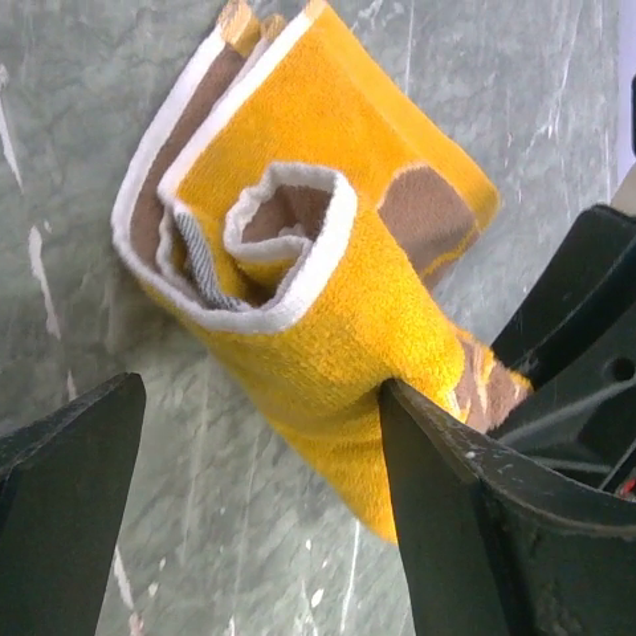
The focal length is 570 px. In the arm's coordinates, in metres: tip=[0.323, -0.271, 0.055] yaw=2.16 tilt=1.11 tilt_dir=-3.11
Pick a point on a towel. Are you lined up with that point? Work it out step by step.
Towel: pixel (255, 202)
Where the gripper would land if it went straight down: (259, 388)
Offset right in the image: about 0.016 m
Offset up in the image: about 0.052 m
Image right, in the arm's axes = (cos(yaw), sin(yaw)) = (cos(2.16), sin(2.16)) = (-0.556, 0.831)
Image up, in the arm's axes = (-sin(yaw), cos(yaw)) = (-0.831, -0.556)
Move = offset right * image right + offset up * image up = 0.016 * (-0.556, 0.831) + 0.052 * (-0.831, -0.556) = (-0.052, -0.016) m
Target = tip + move = (0.323, -0.271) + (-0.052, -0.016) = (0.271, -0.287) m
Length of the move = sqrt((-0.052)^2 + (-0.016)^2) = 0.054 m
Lined up (within 0.02 m)? 0.054 >= 0.02, so no
